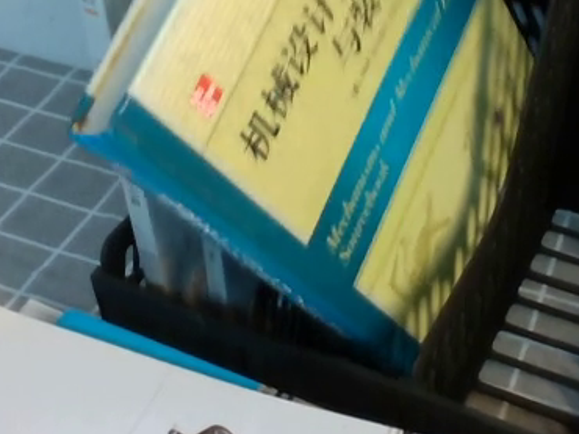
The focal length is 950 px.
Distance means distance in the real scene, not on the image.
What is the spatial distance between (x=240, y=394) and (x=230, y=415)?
0.039 ft

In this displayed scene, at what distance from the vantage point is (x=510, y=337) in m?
0.549

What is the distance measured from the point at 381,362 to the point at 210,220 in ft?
0.477

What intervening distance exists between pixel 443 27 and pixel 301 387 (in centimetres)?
18.7

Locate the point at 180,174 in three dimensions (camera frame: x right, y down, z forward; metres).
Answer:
(-0.037, -0.014, 0.331)

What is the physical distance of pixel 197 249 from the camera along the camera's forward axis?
49.6 centimetres

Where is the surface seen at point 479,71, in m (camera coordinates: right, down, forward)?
(0.101, -0.077, 0.501)

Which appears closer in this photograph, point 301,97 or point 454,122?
point 301,97

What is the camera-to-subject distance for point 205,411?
0.410 meters

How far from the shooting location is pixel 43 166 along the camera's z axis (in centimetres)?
64.2

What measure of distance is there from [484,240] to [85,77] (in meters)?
0.371

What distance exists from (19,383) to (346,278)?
149 millimetres

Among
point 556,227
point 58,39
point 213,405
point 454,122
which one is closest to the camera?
point 213,405

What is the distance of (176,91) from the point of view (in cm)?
32.6

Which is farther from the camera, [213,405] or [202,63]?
[213,405]

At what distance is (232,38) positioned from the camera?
346mm

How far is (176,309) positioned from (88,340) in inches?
1.63

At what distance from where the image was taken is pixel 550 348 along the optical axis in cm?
54.2

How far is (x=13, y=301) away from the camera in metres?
0.559

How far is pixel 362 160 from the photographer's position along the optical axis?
1.375 ft

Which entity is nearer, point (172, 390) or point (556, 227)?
point (172, 390)

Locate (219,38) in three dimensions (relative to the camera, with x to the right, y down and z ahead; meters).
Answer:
(-0.024, -0.063, 0.341)

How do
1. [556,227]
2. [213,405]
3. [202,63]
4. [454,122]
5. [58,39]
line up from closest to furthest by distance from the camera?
[202,63]
[213,405]
[454,122]
[556,227]
[58,39]
